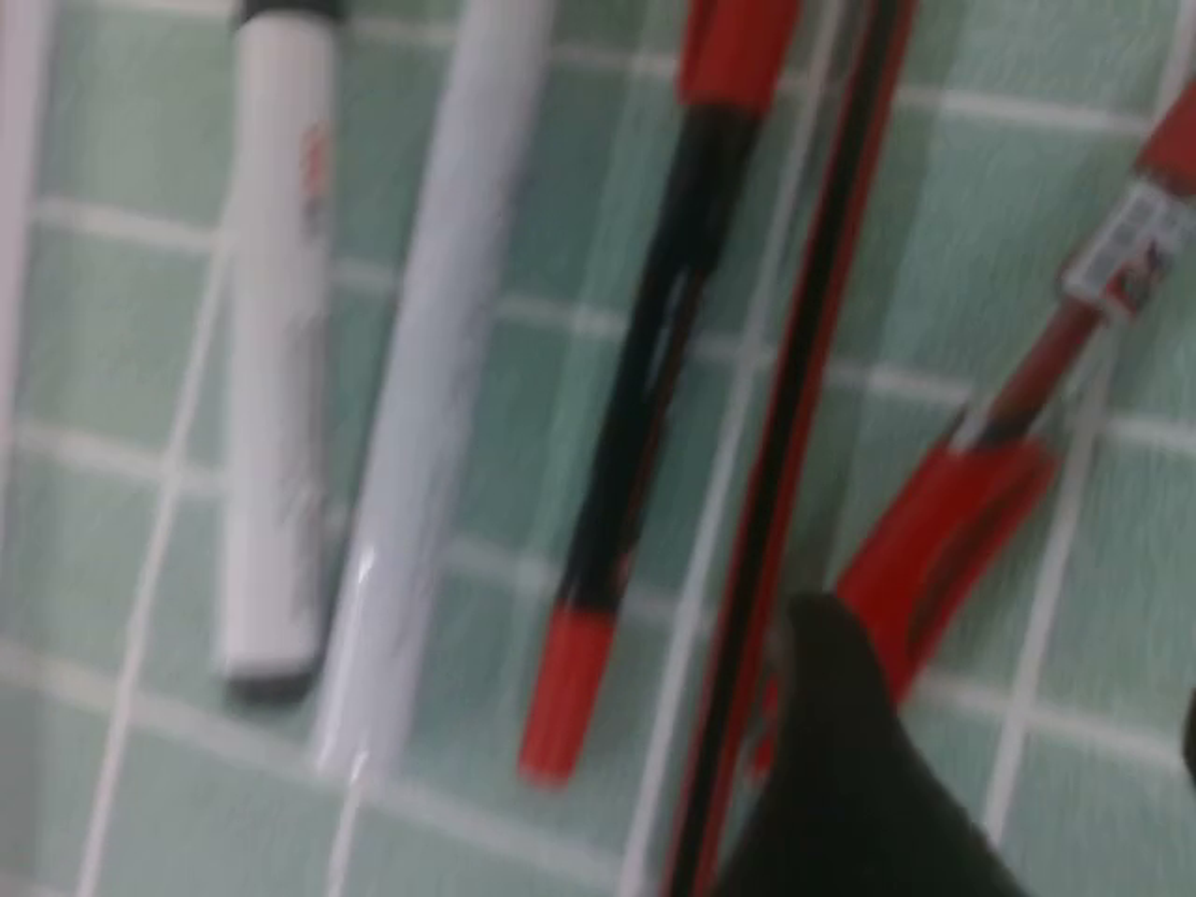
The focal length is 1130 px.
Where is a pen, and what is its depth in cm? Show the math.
Position in the image: (271, 615)
Edges: (232, 347), (323, 350)
Span in the image = √((323 − 232)² + (350 − 347)²) = 91 px
Actual span ≈ 1.4 cm
Depth = focal length × actual span ÷ span in the image = 1130 × 1.4 ÷ 91 = 17.4 cm
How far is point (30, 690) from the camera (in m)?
0.21
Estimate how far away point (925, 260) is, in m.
0.17
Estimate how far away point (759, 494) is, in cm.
16.9
